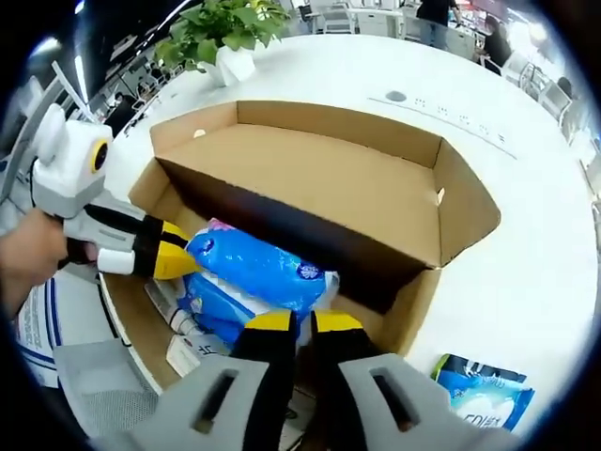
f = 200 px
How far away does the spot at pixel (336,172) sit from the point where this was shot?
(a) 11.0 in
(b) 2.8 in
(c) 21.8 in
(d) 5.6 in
(d) 5.6 in
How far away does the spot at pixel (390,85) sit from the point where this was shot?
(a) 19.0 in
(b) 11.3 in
(b) 11.3 in
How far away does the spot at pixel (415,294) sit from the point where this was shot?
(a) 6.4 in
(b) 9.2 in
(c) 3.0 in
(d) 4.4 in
(c) 3.0 in
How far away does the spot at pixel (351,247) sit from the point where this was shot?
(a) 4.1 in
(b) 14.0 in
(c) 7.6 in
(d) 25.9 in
(a) 4.1 in
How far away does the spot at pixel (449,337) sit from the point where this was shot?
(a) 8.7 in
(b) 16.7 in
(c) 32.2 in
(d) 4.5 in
(d) 4.5 in
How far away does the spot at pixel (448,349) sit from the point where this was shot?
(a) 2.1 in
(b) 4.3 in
(b) 4.3 in
